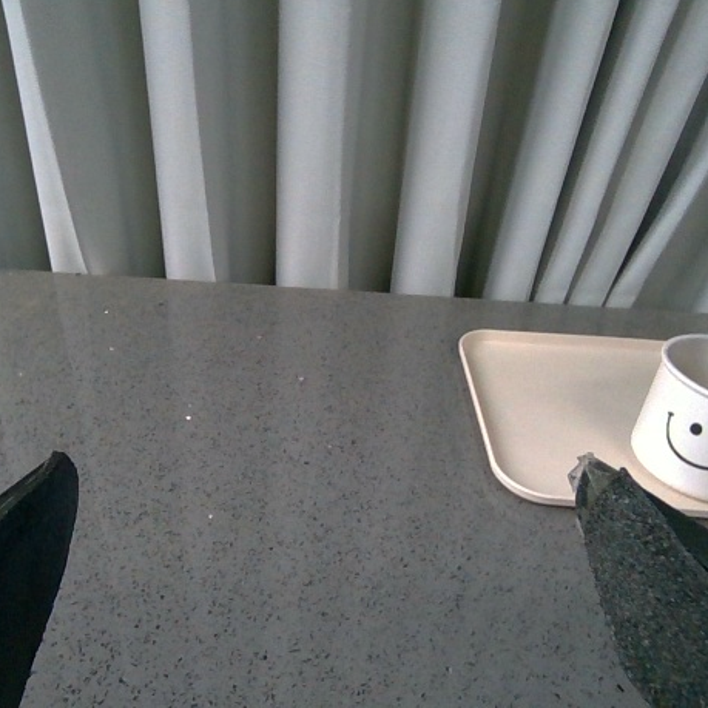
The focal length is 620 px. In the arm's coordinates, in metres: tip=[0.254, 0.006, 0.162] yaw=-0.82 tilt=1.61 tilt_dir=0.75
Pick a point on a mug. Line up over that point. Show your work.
Mug: pixel (702, 424)
Spot straight below the gripper: below the picture
Error right in the picture ≈ 0.279 m
Error up in the picture ≈ 0.245 m
Picture right, in the arm's axes = (cos(yaw), sin(yaw)) = (cos(-0.82), sin(-0.82)) = (0.682, -0.731)
Picture up, in the arm's axes = (-sin(yaw), cos(yaw)) = (0.731, 0.682)
Move = error right × picture right + error up × picture up = 0.279 × (0.682, -0.731) + 0.245 × (0.731, 0.682) = (0.369, -0.037) m
Target = tip + move = (0.254, 0.006) + (0.369, -0.037) = (0.623, -0.031) m
Length of the move = √(0.369² + (-0.037)²) = 0.371 m
Lined up to begin with (within 0.02 m)? 0.371 ≥ 0.02, so no
